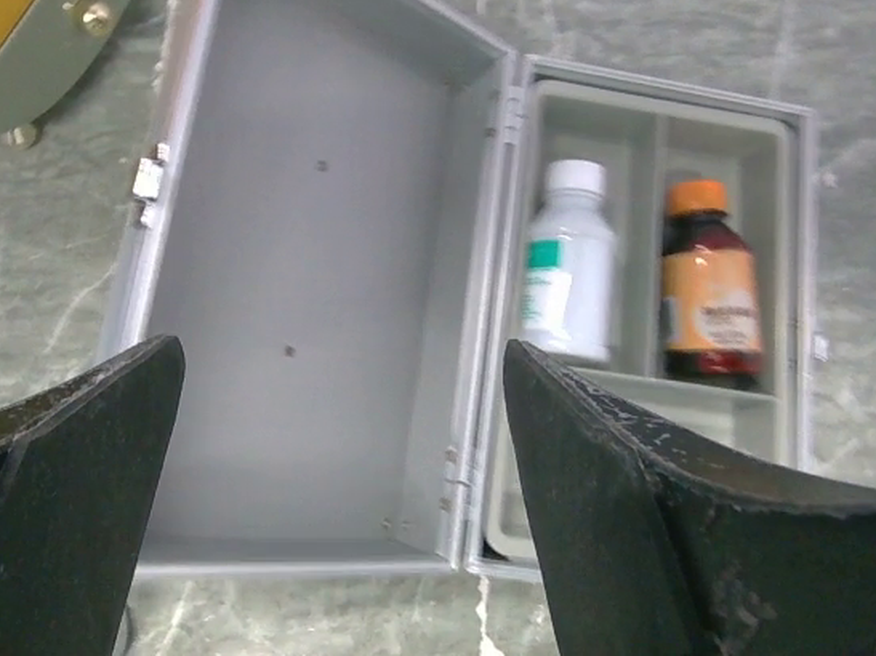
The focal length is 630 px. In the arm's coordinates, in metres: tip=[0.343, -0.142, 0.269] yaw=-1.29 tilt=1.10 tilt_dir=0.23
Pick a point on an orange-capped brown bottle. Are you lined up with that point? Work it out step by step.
Orange-capped brown bottle: pixel (711, 303)
Where the gripper would land if lowered vertically: (342, 385)
Gap right in the image ~ 0.177 m
Gap up in the image ~ 0.040 m
Image right, in the arm's axes = (cos(yaw), sin(yaw)) = (cos(-1.29), sin(-1.29)) = (0.277, -0.961)
Image up, in the arm's axes = (-sin(yaw), cos(yaw)) = (0.961, 0.277)
Move = gap right * image right + gap up * image up = 0.177 * (0.277, -0.961) + 0.040 * (0.961, 0.277) = (0.087, -0.159) m
Target = tip + move = (0.343, -0.142) + (0.087, -0.159) = (0.430, -0.301) m
Distance to move = sqrt(0.087**2 + (-0.159)**2) = 0.181 m
Lined up (within 0.02 m)? 0.181 >= 0.02, so no
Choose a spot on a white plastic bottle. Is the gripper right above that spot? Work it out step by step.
White plastic bottle: pixel (569, 255)
Where the gripper would land if lowered vertically: (342, 385)
Gap right in the image ~ 0.107 m
Gap up in the image ~ 0.062 m
Image right, in the arm's axes = (cos(yaw), sin(yaw)) = (cos(-1.29), sin(-1.29)) = (0.277, -0.961)
Image up, in the arm's axes = (-sin(yaw), cos(yaw)) = (0.961, 0.277)
Move = gap right * image right + gap up * image up = 0.107 * (0.277, -0.961) + 0.062 * (0.961, 0.277) = (0.089, -0.086) m
Target = tip + move = (0.343, -0.142) + (0.089, -0.086) = (0.432, -0.228) m
Distance to move = sqrt(0.089**2 + (-0.086)**2) = 0.124 m
Lined up (within 0.02 m)? 0.124 >= 0.02, so no
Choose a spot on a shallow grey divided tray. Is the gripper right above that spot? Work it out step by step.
Shallow grey divided tray: pixel (333, 188)
Where the gripper would land if lowered vertically: (342, 385)
Gap right in the image ~ -0.006 m
Gap up in the image ~ 0.088 m
Image right, in the arm's axes = (cos(yaw), sin(yaw)) = (cos(-1.29), sin(-1.29)) = (0.277, -0.961)
Image up, in the arm's axes = (-sin(yaw), cos(yaw)) = (0.961, 0.277)
Move = gap right * image right + gap up * image up = -0.006 * (0.277, -0.961) + 0.088 * (0.961, 0.277) = (0.083, 0.030) m
Target = tip + move = (0.343, -0.142) + (0.083, 0.030) = (0.426, -0.112) m
Distance to move = sqrt(0.083**2 + 0.030**2) = 0.088 m
Lined up (within 0.02 m)? 0.088 >= 0.02, so no
